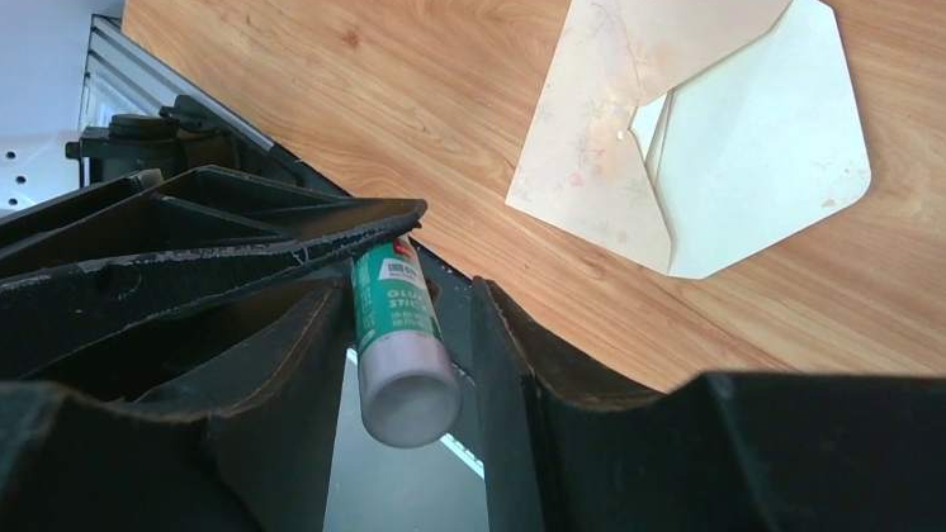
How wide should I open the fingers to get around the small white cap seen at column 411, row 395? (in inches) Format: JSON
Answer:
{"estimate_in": 0.7}
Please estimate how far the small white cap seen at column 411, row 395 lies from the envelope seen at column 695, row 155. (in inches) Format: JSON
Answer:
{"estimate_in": 10.4}
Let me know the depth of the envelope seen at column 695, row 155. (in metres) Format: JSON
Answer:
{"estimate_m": 0.304}
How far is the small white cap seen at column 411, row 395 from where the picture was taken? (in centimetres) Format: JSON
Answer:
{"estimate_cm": 10.6}
